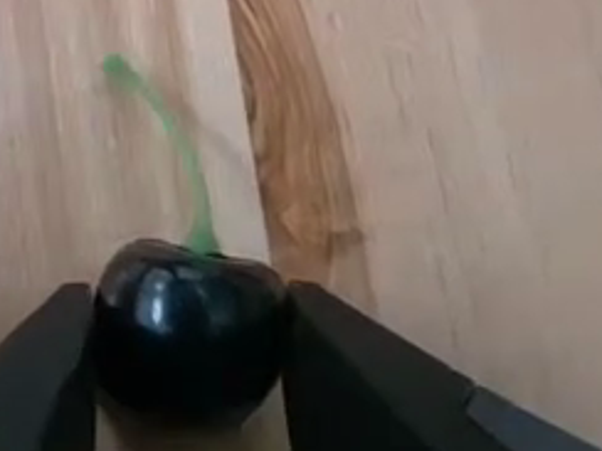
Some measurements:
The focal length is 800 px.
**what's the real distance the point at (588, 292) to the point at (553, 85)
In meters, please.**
0.035 meters

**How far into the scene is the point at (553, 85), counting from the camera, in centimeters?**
14.8 centimeters

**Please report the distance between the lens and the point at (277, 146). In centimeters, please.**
12.6 centimeters

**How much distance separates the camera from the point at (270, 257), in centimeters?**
12.2 centimeters

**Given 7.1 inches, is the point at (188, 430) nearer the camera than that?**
Yep

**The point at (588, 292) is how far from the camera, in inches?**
5.6 inches

